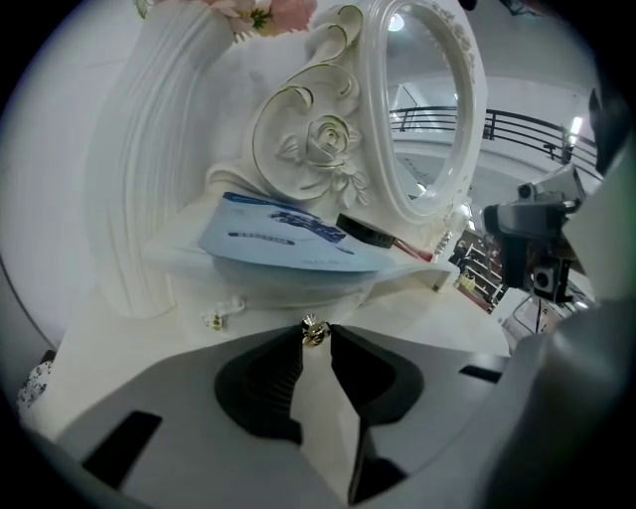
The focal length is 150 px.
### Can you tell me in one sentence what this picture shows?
A gripper with dark fingertips reaches toward an ornate white piece of furniture with an oval mirror, where a light blue packet is lying on top.

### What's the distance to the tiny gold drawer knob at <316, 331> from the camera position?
Its depth is about 101 mm.

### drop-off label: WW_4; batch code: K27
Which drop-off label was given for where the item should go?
The drop-off label is WW_4.

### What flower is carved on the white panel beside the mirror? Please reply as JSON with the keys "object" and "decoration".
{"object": "white panel beside the mirror", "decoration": "carved rose"}

